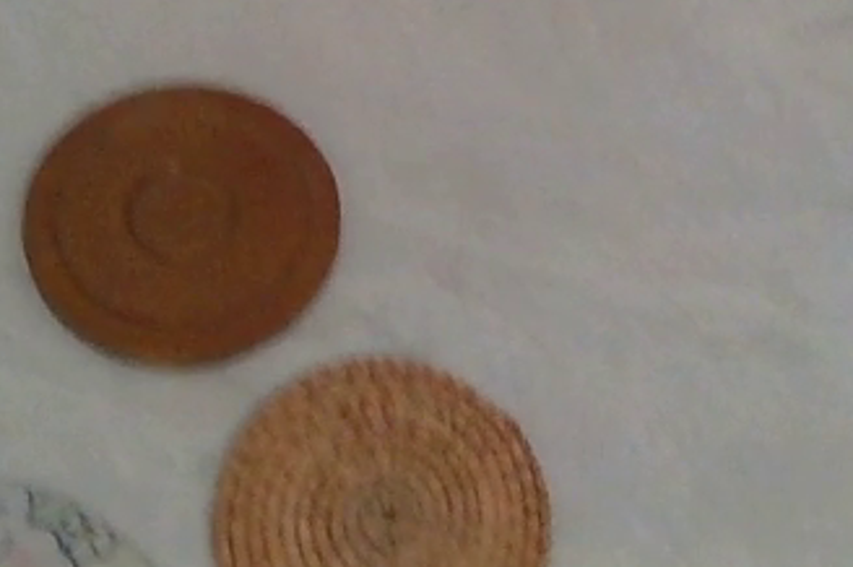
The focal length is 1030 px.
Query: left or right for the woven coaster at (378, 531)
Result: left
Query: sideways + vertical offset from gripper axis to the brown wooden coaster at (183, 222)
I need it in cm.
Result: 8.1 to the left / 10.8 down
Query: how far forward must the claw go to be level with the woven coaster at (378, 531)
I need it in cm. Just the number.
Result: 16.7
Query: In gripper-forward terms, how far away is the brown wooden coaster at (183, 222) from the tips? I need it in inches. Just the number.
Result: 9.6
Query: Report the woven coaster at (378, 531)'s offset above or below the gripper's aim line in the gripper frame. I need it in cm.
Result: 17.5 down
